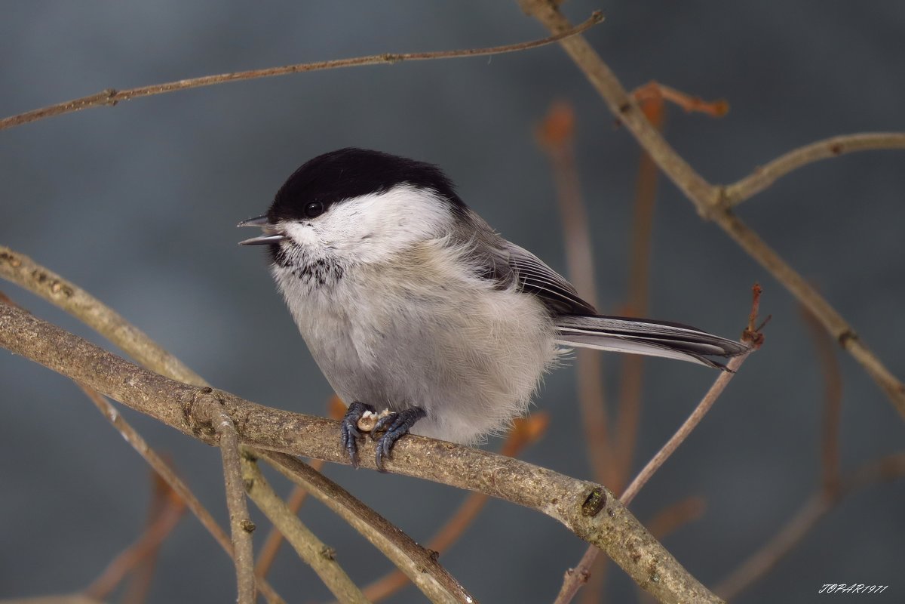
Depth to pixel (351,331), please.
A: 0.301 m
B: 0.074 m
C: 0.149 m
A
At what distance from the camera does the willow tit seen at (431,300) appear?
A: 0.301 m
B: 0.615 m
A
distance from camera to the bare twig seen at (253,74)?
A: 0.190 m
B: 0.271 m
B
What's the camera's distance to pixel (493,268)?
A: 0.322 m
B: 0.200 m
A
